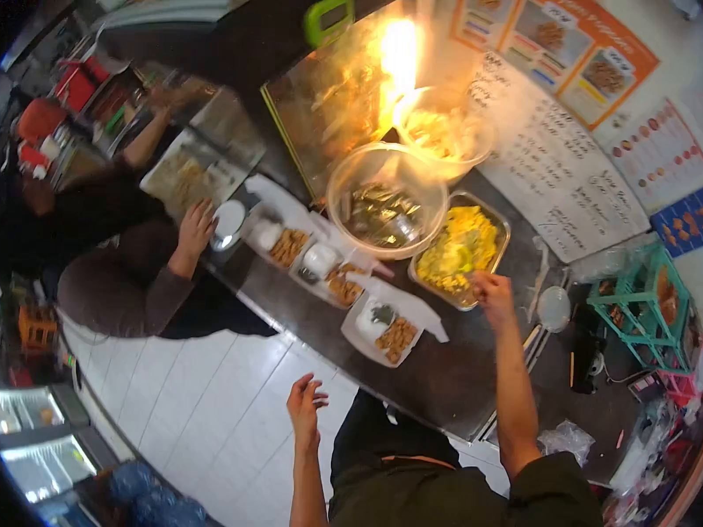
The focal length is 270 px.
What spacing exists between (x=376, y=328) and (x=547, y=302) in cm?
53.5

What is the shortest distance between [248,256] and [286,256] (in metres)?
0.121

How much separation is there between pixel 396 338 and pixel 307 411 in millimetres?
315

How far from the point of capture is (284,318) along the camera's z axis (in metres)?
0.707

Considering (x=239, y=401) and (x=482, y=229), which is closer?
(x=482, y=229)

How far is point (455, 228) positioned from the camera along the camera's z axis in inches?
28.05

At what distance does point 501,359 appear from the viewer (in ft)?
1.419

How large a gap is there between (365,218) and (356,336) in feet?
0.968

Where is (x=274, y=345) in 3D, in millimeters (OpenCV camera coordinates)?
(-437, 460, 1433)

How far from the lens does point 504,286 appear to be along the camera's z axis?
0.476 metres

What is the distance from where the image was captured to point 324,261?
2.260ft

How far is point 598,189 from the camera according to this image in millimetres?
445

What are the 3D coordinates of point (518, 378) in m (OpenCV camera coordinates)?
(0.296, 0.208, 0.387)

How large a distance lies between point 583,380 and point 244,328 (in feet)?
5.121

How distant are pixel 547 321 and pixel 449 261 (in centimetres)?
45.1

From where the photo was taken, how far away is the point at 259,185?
2.188 feet

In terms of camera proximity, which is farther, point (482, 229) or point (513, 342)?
point (482, 229)

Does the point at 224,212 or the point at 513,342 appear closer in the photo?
the point at 513,342

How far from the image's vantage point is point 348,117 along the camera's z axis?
49.0 cm

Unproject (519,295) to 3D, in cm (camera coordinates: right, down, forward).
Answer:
(52.3, 10.4, 72.8)

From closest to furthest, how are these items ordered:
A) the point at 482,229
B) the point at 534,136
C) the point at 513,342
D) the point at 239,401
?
the point at 513,342, the point at 534,136, the point at 482,229, the point at 239,401

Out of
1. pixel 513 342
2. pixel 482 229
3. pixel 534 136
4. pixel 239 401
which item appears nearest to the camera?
pixel 513 342

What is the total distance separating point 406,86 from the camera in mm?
584
